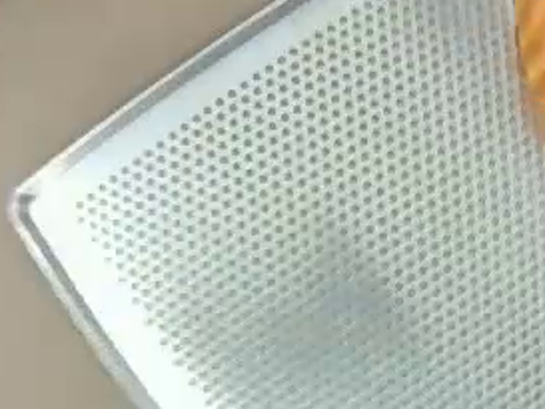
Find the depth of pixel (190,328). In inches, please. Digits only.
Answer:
15.7
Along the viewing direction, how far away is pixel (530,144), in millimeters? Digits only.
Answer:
388
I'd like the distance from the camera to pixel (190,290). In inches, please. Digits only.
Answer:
15.7
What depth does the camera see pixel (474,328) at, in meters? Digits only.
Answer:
0.386
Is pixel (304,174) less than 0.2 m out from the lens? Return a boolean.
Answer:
False
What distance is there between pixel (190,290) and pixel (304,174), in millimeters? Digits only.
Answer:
89
